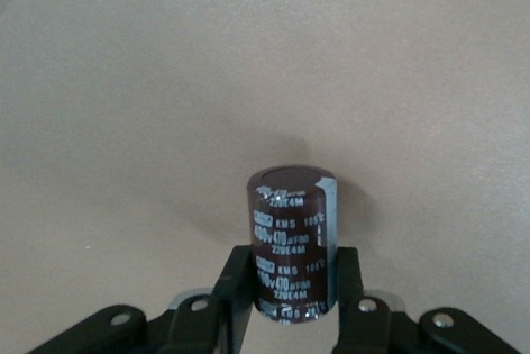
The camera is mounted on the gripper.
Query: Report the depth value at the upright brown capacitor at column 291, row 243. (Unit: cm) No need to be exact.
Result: Around 13 cm.
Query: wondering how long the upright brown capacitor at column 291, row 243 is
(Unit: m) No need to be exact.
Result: Around 0.05 m.
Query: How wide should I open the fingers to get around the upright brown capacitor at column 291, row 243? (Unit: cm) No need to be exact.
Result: Around 3 cm.
